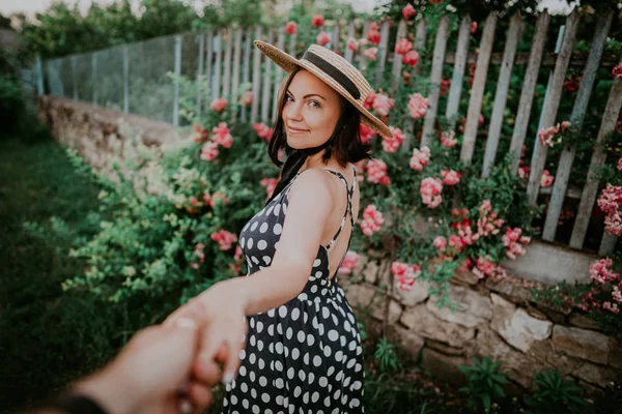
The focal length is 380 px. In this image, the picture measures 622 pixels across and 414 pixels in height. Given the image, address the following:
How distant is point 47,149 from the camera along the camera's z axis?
8.88m

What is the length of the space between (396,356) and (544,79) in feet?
8.26

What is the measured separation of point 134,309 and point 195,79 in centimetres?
290

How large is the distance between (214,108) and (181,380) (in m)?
3.31

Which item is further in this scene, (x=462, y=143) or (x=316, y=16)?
(x=316, y=16)

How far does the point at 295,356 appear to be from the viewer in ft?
4.62

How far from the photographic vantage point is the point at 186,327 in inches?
21.4

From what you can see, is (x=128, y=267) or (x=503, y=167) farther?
(x=128, y=267)

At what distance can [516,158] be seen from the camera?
2.40 m

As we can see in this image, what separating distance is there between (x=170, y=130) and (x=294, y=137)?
4.04 m

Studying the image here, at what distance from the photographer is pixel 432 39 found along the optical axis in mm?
2668

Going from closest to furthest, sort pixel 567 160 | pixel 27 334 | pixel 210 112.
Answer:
pixel 567 160, pixel 27 334, pixel 210 112

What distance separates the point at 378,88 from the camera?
2.75 metres

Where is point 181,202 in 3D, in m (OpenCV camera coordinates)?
(-1.05, -0.04, 3.09)

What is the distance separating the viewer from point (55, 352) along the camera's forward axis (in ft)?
8.42

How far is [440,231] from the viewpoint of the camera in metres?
2.55

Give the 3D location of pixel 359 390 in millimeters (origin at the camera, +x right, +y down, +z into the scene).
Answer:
(202, 770, 1584)

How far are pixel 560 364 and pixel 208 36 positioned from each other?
441 centimetres

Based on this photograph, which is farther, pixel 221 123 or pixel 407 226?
pixel 221 123

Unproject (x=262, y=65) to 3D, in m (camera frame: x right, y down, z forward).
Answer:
(-0.51, -1.49, 3.98)

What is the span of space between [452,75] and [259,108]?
6.49 ft

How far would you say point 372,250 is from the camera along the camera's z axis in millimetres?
2955

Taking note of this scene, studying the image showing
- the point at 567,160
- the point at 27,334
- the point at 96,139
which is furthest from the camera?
the point at 96,139
